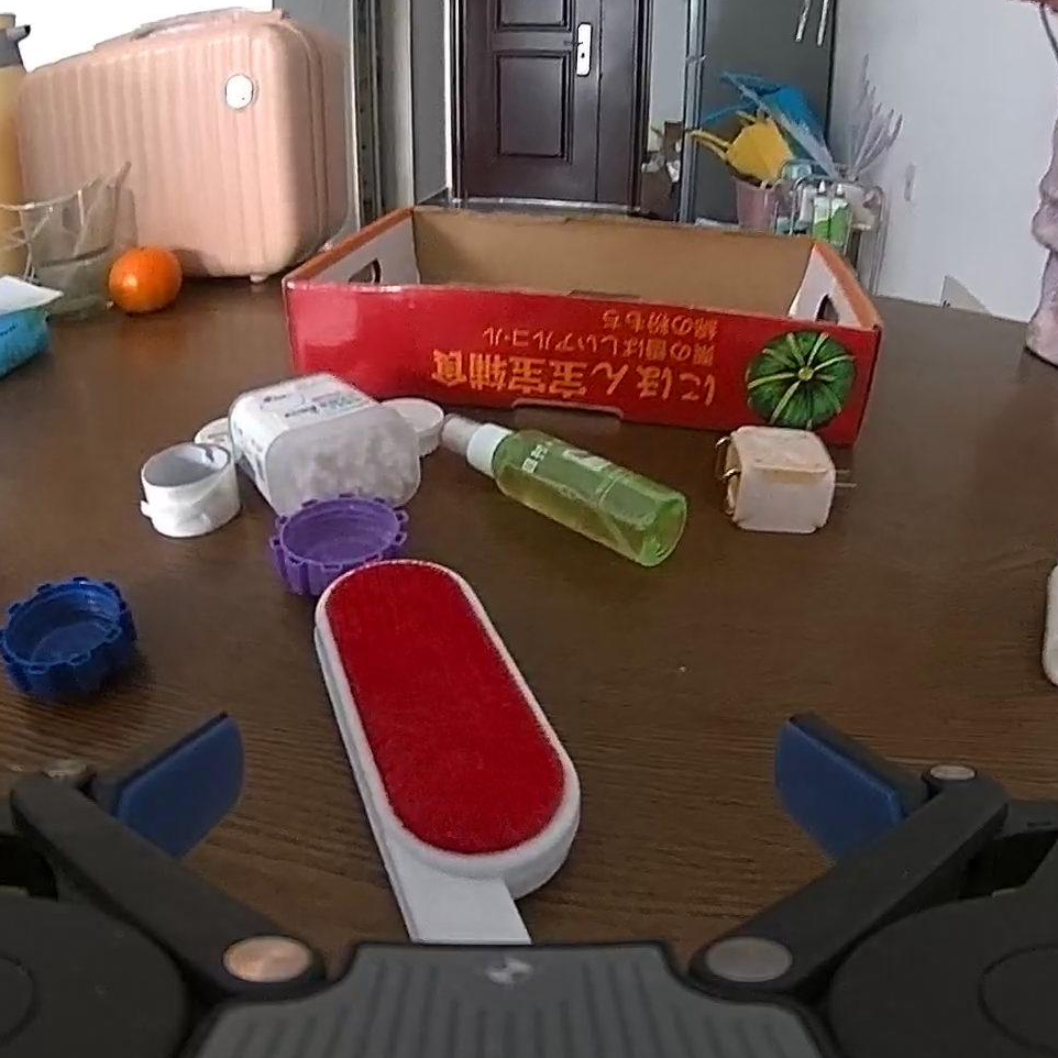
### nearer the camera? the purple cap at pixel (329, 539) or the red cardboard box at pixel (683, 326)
the purple cap

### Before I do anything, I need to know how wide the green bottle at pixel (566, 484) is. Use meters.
0.032 m

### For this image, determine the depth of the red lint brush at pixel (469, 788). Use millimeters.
203 mm

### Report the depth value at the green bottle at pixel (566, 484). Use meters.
0.340 m

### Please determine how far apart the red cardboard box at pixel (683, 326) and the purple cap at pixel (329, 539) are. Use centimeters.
21.1 cm

